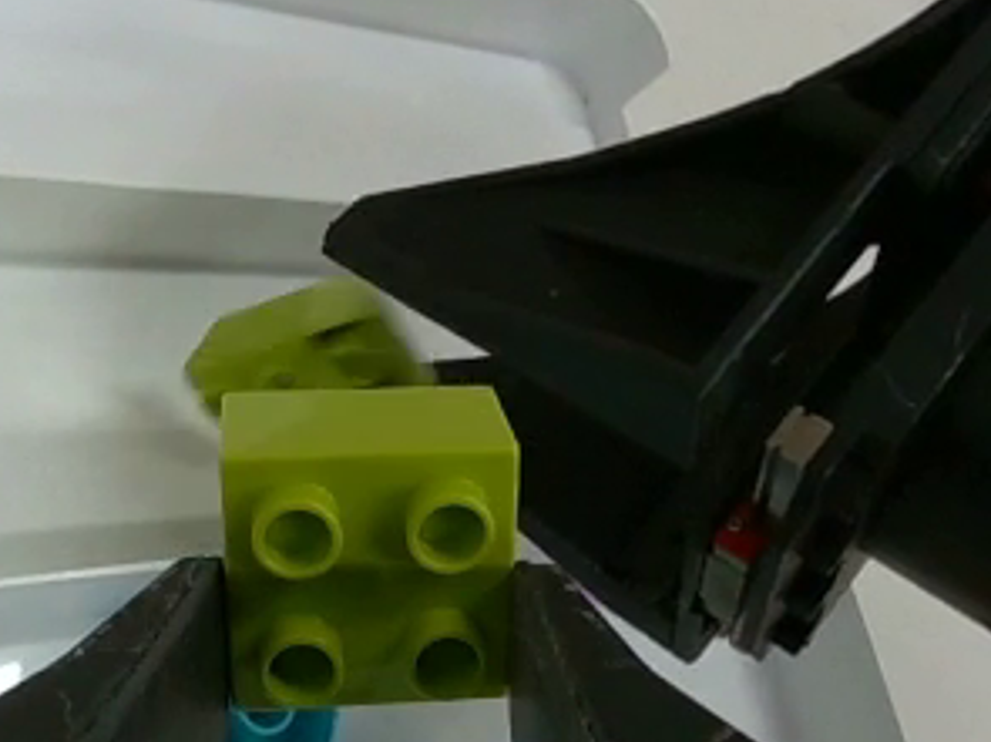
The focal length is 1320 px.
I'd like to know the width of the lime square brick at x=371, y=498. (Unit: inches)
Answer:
1.2 in.
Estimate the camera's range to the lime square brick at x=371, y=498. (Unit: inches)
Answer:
5.5 in.
